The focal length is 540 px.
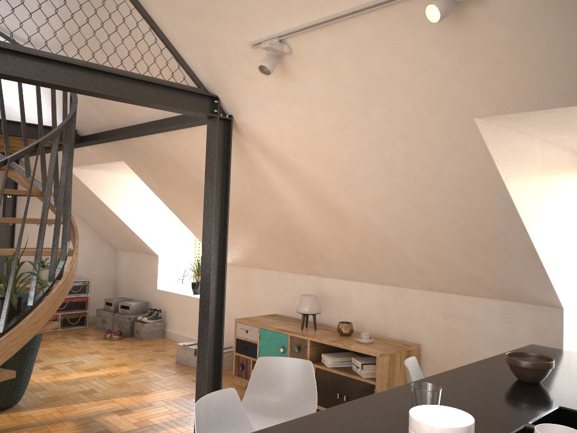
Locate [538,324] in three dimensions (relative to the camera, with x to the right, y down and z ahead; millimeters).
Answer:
(1789, 773, 3913)

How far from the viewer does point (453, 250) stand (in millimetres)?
3918

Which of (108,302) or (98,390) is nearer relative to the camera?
(98,390)

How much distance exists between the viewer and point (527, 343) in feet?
13.0

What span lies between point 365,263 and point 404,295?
44 cm

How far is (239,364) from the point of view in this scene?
5.36m

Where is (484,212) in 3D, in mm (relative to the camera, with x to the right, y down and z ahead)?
(1237, -24, 3422)

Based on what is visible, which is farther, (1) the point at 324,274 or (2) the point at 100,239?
(2) the point at 100,239

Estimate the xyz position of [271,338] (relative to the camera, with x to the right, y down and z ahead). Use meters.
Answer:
(-0.16, 1.12, 5.04)

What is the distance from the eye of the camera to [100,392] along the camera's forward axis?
4.98 metres

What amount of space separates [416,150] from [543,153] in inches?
36.1

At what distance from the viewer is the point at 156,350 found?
21.9 feet

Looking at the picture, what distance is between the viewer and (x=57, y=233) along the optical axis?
3.72m

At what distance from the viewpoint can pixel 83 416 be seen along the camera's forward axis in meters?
4.40

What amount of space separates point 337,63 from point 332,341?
2428mm

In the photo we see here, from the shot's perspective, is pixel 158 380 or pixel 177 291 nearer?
pixel 158 380

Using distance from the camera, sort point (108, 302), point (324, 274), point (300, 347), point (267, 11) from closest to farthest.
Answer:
point (267, 11), point (300, 347), point (324, 274), point (108, 302)

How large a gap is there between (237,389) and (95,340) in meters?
2.74

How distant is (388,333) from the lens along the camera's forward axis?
190 inches

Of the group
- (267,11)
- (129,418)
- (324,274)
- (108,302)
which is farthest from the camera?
(108,302)

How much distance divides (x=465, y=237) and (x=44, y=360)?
4744 millimetres

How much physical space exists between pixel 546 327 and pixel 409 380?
1.55 meters

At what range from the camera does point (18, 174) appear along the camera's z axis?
478 centimetres
